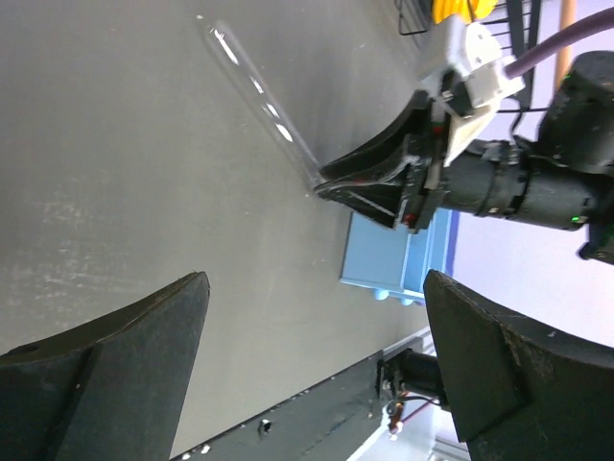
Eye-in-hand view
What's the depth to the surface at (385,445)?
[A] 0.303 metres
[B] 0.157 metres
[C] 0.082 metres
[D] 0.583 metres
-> D
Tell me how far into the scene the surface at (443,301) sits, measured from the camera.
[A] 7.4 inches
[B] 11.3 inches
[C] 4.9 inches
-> C
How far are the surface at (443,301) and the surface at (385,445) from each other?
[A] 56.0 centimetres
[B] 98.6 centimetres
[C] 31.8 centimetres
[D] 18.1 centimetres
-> A
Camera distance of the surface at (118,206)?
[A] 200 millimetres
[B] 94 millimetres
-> A
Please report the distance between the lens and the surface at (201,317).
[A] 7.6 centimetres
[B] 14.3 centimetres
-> B
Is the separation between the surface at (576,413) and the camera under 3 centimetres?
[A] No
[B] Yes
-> A
